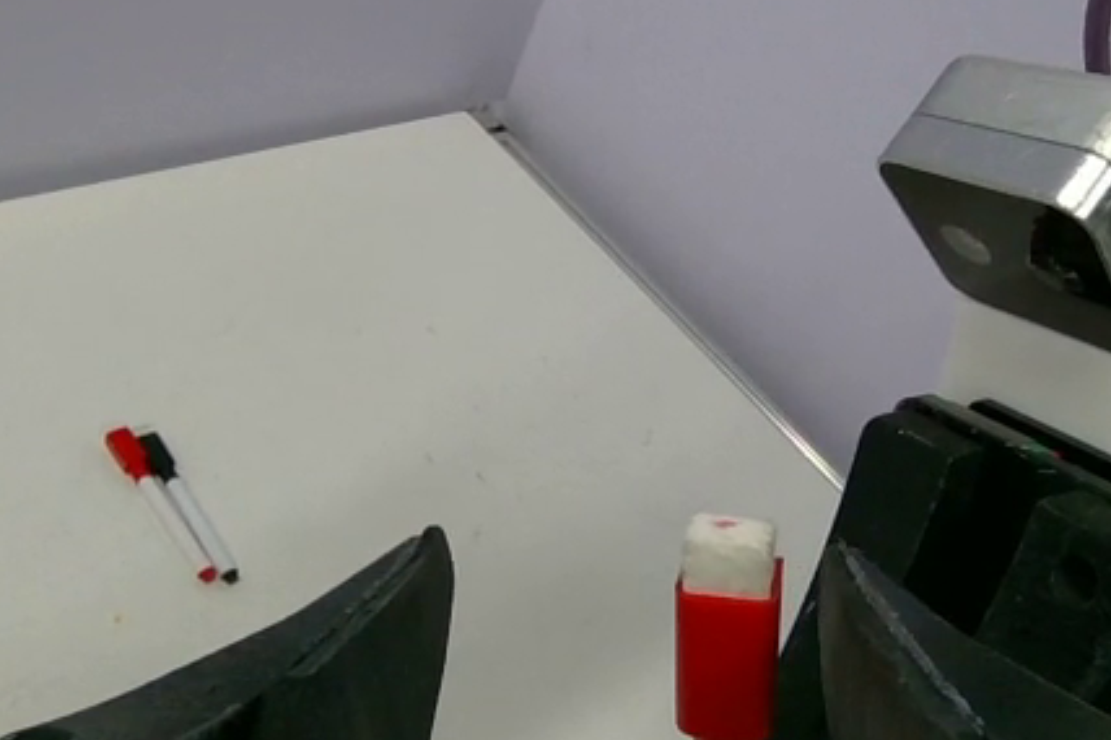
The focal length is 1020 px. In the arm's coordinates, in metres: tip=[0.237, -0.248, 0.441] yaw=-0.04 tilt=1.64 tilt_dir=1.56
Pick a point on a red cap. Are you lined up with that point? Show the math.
Red cap: pixel (722, 632)
Spot straight below the gripper: below the image
Gap right in the image ~ 0.007 m
Gap up in the image ~ -0.017 m (measured in the arm's xy plane; from this camera angle, the point appears above the landing spot)
Image right, in the arm's axes = (cos(yaw), sin(yaw)) = (cos(-0.04), sin(-0.04)) = (0.999, -0.040)
Image up, in the arm's axes = (-sin(yaw), cos(yaw)) = (0.040, 0.999)
Move = gap right * image right + gap up * image up = 0.007 * (0.999, -0.040) + (-0.017) * (0.040, 0.999) = (0.006, -0.017) m
Target = tip + move = (0.237, -0.248) + (0.006, -0.017) = (0.243, -0.265) m
Length of the move = sqrt(0.006**2 + (-0.017)**2) = 0.018 m
Lined up (within 0.02 m)? 0.018 < 0.02, so yes
